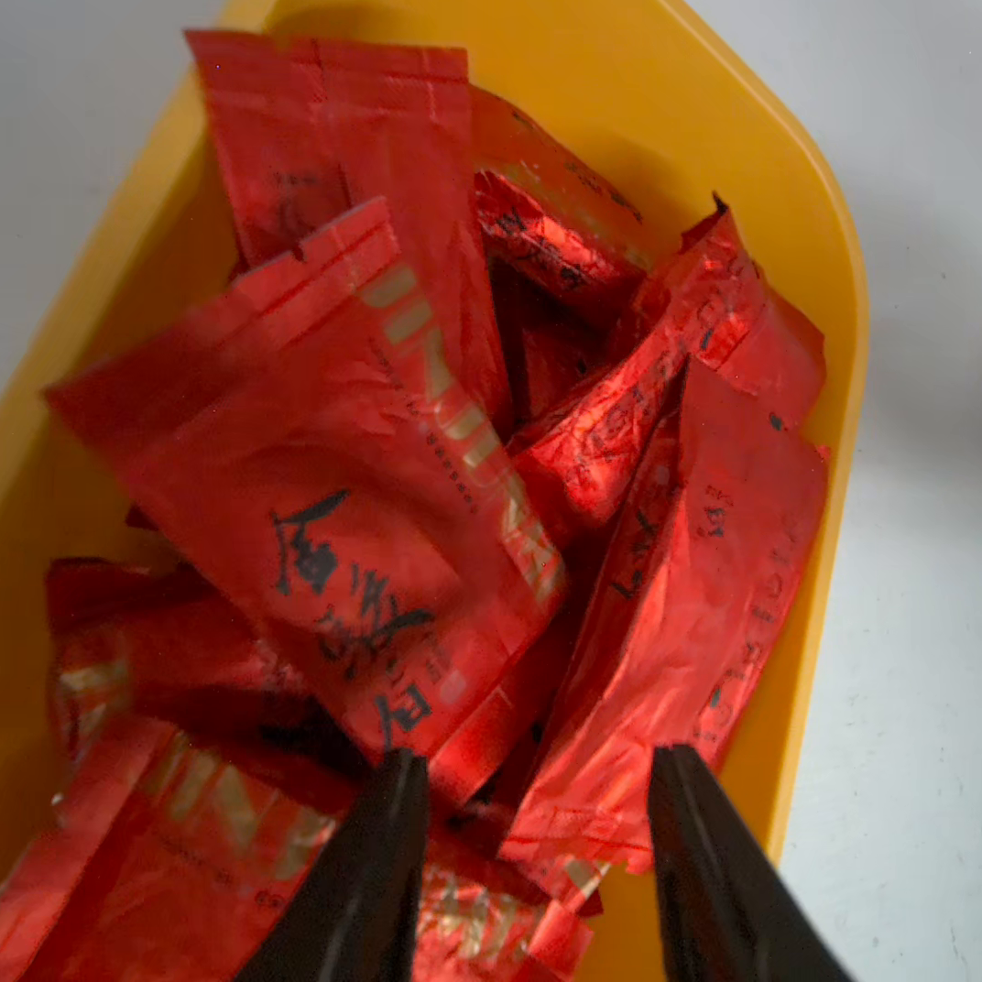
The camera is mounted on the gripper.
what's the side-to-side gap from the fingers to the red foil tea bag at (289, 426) 1.6 inches left.
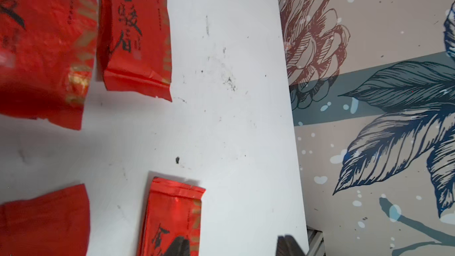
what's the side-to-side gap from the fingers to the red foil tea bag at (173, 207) 2.0 inches left.
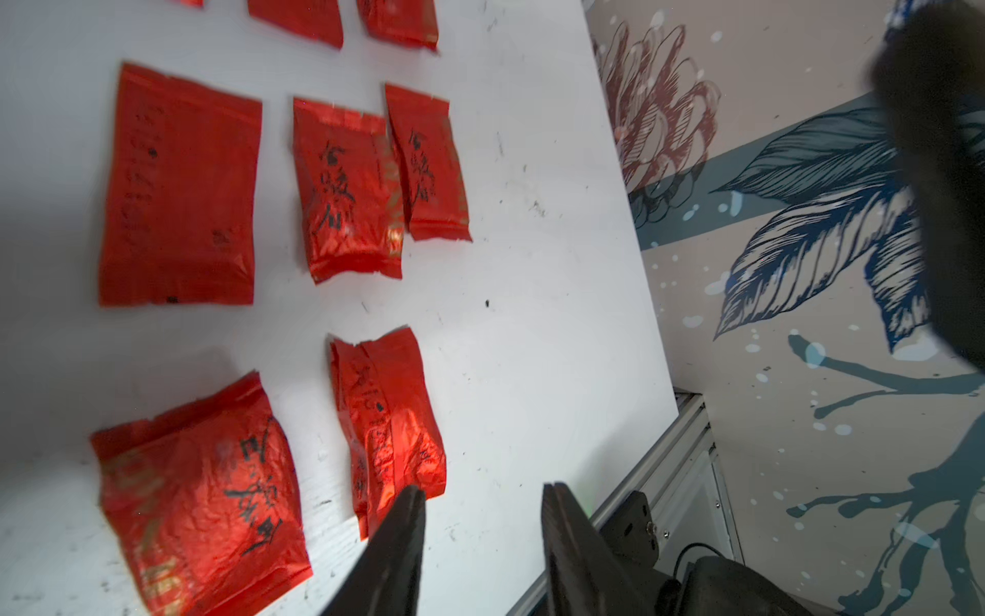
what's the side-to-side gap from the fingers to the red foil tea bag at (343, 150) 3.2 inches left.
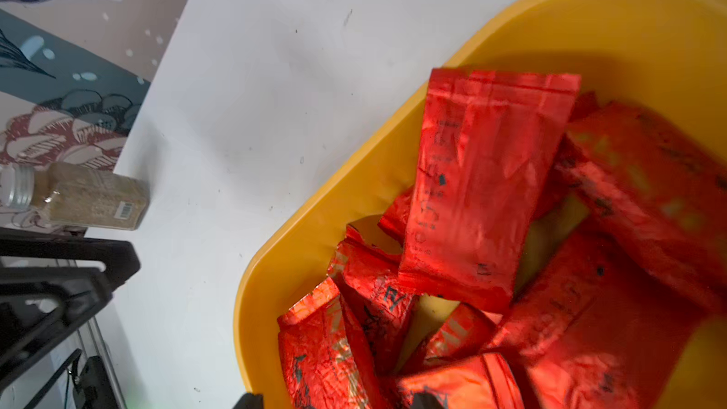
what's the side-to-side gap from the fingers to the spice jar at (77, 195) 10.6 inches left.
